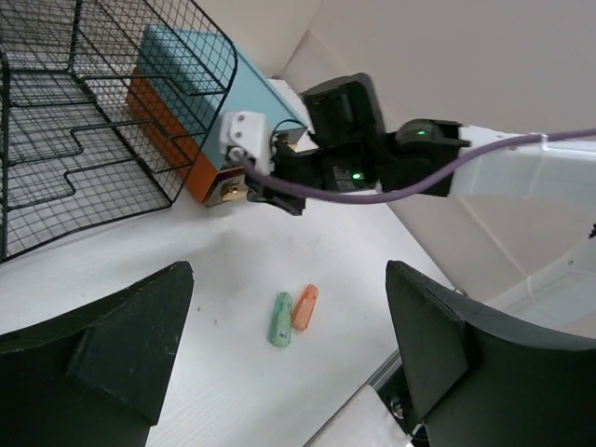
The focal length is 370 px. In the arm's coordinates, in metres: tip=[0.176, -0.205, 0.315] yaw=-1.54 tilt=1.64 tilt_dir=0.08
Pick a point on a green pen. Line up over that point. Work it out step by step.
Green pen: at (280, 332)
Where the gripper would land: (126, 442)
Gap right in the picture ≈ 0.154 m
Gap up in the picture ≈ 0.149 m
Picture right, in the arm's axes = (cos(yaw), sin(yaw)) = (cos(-1.54), sin(-1.54)) = (0.031, -1.000)
Picture up, in the arm's axes = (-sin(yaw), cos(yaw)) = (1.000, 0.031)
Move = gap right · picture right + gap up · picture up = 0.154 · (0.031, -1.000) + 0.149 · (1.000, 0.031) = (0.154, -0.149) m
Goal = tip + move = (0.176, -0.205) + (0.154, -0.149) = (0.330, -0.354) m
Length of the move = √(0.154² + (-0.149)²) = 0.214 m
Lined up before the move (within 0.02 m)? 0.214 ≥ 0.02, so no
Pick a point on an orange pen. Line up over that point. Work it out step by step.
Orange pen: at (304, 306)
Where the gripper would land: (126, 442)
Gap right in the picture ≈ 0.192 m
Gap up in the picture ≈ 0.203 m
Picture right, in the arm's axes = (cos(yaw), sin(yaw)) = (cos(-1.54), sin(-1.54)) = (0.031, -1.000)
Picture up, in the arm's axes = (-sin(yaw), cos(yaw)) = (1.000, 0.031)
Move = gap right · picture right + gap up · picture up = 0.192 · (0.031, -1.000) + 0.203 · (1.000, 0.031) = (0.209, -0.186) m
Goal = tip + move = (0.176, -0.205) + (0.209, -0.186) = (0.385, -0.391) m
Length of the move = √(0.209² + (-0.186)²) = 0.280 m
Lined up before the move (within 0.02 m)? 0.280 ≥ 0.02, so no
